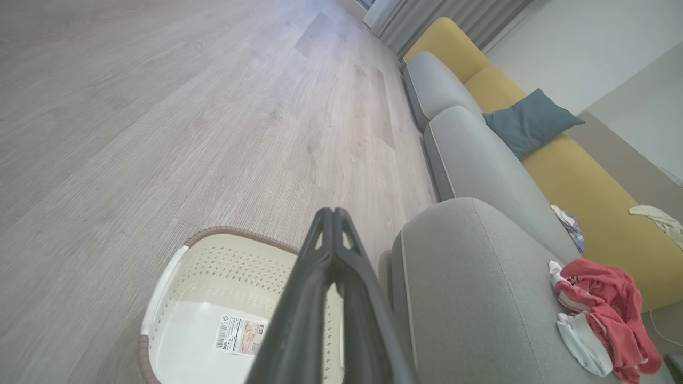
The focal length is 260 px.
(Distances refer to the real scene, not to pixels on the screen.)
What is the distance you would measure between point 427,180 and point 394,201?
0.469 meters

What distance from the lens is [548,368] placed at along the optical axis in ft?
1.242

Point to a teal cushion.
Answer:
(528,122)

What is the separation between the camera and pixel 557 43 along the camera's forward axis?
2319 millimetres

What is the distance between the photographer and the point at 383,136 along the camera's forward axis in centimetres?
143.5

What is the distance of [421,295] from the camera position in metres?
0.583

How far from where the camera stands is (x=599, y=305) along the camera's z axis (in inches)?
17.51

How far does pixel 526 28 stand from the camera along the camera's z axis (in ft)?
9.142

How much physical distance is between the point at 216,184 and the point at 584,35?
3103 mm

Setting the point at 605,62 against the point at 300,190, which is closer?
the point at 300,190

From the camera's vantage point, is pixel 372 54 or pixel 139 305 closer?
pixel 139 305

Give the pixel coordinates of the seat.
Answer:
[469, 288]

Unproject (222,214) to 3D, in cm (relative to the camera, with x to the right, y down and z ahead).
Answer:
(-26.1, 6.8, 58.2)

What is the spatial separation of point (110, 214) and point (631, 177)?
2250mm

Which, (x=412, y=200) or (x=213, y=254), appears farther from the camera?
(x=412, y=200)

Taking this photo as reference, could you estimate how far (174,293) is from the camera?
1.397ft

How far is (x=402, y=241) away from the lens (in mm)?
738

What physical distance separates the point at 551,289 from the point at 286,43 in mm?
1468

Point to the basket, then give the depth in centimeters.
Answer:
(213, 288), 47.2 centimeters

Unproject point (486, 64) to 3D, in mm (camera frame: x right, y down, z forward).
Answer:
(1459, -1183, 2551)
